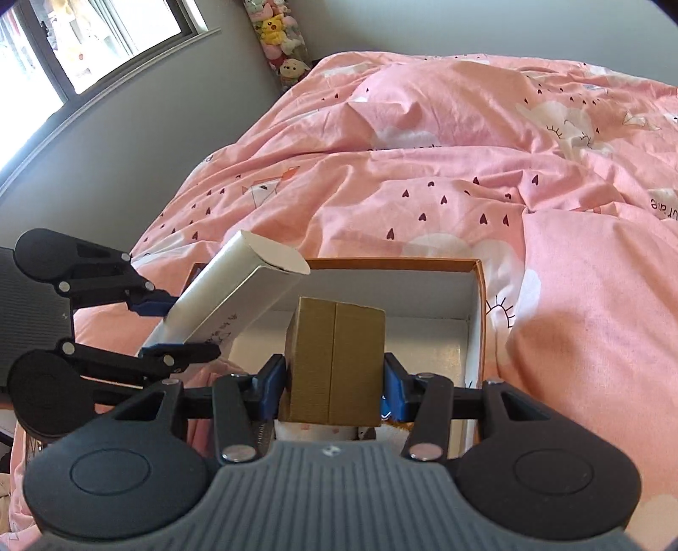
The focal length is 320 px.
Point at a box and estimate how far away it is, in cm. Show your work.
Pixel: (333, 341)
Edge pixels: (329, 424), (339, 302)
Apparent span = sqrt((339 - 329)**2 + (424 - 302)**2) = 122 px
Real span ~ 5.4 cm
Depth = focal length * real span / apparent span = 320 * 5.4 / 122 = 14.2 cm
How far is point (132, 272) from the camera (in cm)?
17.8
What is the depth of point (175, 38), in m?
1.196
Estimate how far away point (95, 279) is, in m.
0.152
